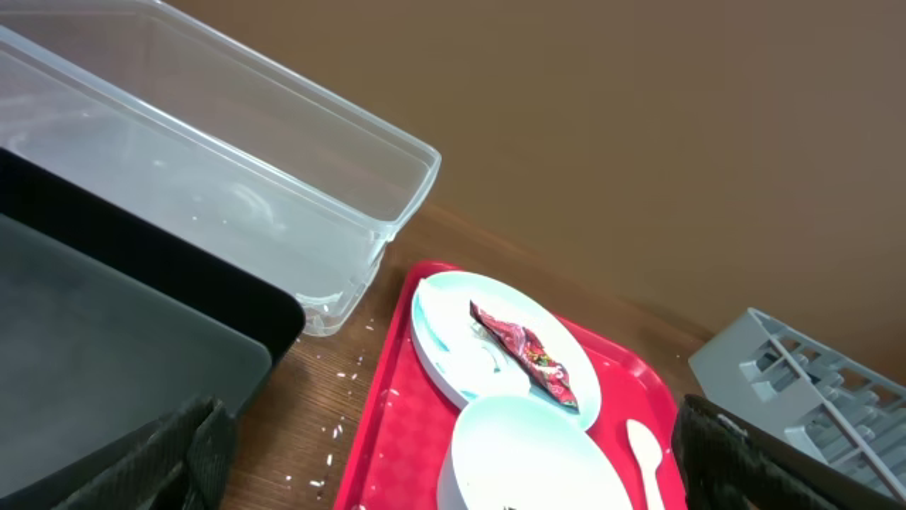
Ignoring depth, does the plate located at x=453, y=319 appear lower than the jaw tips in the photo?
no
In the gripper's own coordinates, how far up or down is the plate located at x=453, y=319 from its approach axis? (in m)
down 0.161m
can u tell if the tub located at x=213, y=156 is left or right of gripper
left
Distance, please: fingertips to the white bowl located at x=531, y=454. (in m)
around 0.229m
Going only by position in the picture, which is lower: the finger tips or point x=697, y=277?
the finger tips
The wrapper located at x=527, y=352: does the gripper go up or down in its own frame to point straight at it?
down
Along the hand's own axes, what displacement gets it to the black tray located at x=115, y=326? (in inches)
left 7.6in / down 3.1in / forward 5.8in
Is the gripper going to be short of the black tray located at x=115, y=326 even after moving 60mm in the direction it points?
yes
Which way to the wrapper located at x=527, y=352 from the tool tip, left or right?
right
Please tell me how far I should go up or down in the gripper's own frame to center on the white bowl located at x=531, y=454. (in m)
down 0.174m
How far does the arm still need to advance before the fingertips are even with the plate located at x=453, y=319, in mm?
around 276mm
